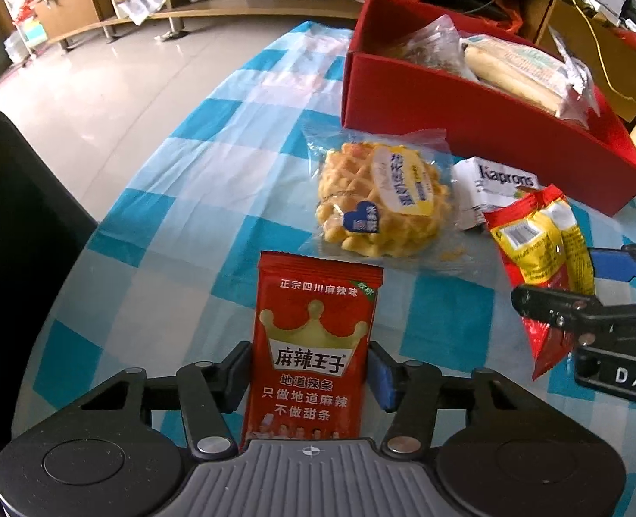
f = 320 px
What is the distance between the camera and the spot at pixel (359,319)? [millimetres] Answer in JSON. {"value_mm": 135}
Estimate how far from the lens the spot at pixel (264,367) is. [millimetres] Answer in JSON. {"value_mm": 132}
closer one? the spot at pixel (177,219) / the spot at pixel (140,383)
Answer in JSON. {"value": "spot at pixel (140,383)"}
Is the spot at pixel (342,138) set back farther from the camera than the spot at pixel (390,191)? Answer in JSON. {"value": true}
The spot at pixel (454,95) to the spot at pixel (177,219), how far? [millimetres] Answer in JSON. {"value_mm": 201}
